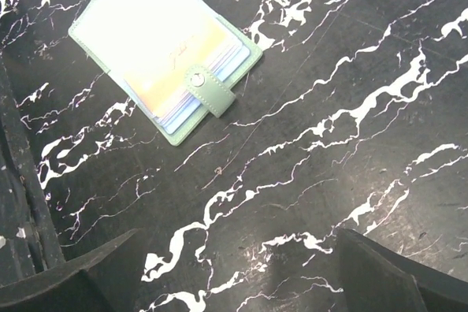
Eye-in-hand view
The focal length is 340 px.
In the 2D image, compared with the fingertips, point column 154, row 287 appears lower.
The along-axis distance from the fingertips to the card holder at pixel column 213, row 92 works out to 136 mm.
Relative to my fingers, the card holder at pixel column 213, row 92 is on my left.
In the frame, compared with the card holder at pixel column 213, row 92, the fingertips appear lower.
